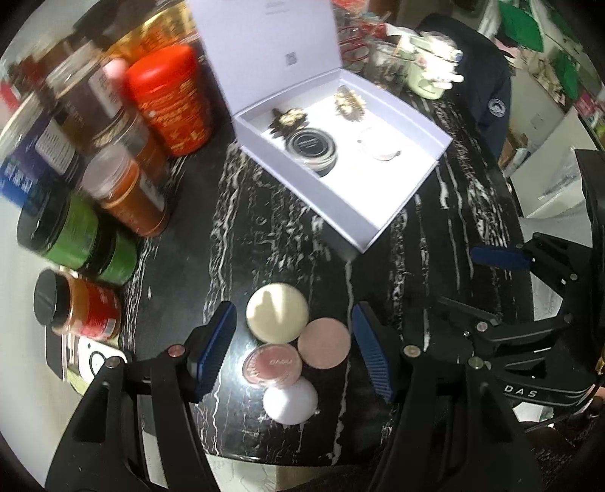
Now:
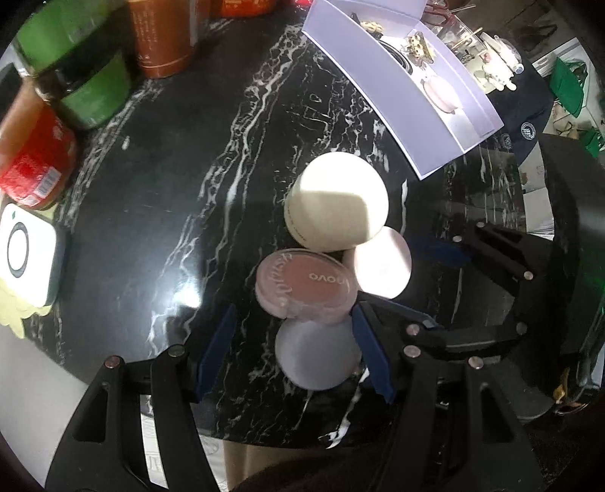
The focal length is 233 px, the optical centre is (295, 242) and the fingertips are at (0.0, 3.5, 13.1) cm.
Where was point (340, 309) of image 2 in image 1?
[288, 378]
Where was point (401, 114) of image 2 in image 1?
[328, 208]
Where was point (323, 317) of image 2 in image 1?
[282, 384]
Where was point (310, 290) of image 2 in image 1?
[271, 371]
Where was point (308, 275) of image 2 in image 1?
[269, 362]
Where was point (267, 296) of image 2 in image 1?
[248, 380]
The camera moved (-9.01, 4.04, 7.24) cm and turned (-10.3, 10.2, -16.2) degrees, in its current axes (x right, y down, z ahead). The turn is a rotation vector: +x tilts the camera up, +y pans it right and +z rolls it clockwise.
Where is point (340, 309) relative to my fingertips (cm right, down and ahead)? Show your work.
In image 1: (288, 378)
Lens distortion: too large to triangulate
Estimated depth ~ 11.5 cm
Right of the camera = (x - centre x) * depth / focal length = (340 - 295) * 11.5 / 233 = 2.2 cm
Down from the camera = (y - centre y) * depth / focal length = (309 - 242) * 11.5 / 233 = 3.3 cm
From the fingertips = (right, down, depth) - fingertips = (2.2, 3.3, 11.5) - (0.0, 3.5, 13.1) = (2.2, -0.2, -1.6) cm
Between the fingers? maybe
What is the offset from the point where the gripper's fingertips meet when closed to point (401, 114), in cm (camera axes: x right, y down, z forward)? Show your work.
In image 1: (328, 208)
Lens distortion: too large to triangulate
Estimated depth ~ 17.7 cm
Right of the camera ~ 9.9 cm
Down from the camera ~ -11.9 cm
From the fingertips = (right, down, depth) - fingertips = (9.9, -11.9, 17.7) - (0.0, 3.5, 13.1) = (9.9, -15.4, 4.6) cm
Between the fingers? no
